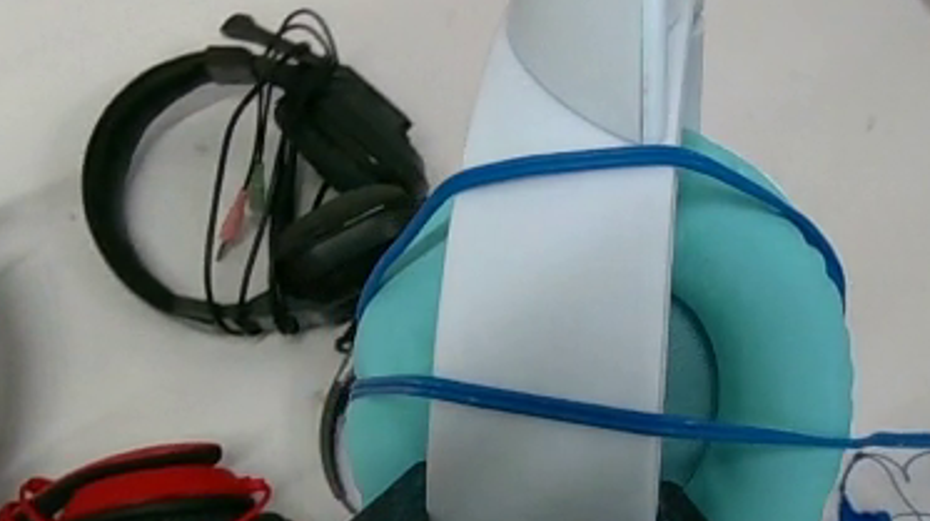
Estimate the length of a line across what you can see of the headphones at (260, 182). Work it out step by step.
Real span: about 16.6 cm
Edges: (134, 293), (371, 86)
Span in pixels = sqrt((371 - 134)^2 + (293 - 86)^2) = 315 px
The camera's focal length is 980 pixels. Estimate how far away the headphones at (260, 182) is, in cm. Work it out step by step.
Distance from the camera = focal length * real span / span in pixels = 980 * 16.6 / 315 = 51.6 cm
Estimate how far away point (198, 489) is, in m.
0.432
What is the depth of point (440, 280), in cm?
13.3
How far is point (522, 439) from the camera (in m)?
0.118
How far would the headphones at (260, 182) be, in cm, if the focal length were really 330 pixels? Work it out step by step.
Distance from the camera = focal length * real span / span in pixels = 330 * 16.6 / 315 = 17.4 cm
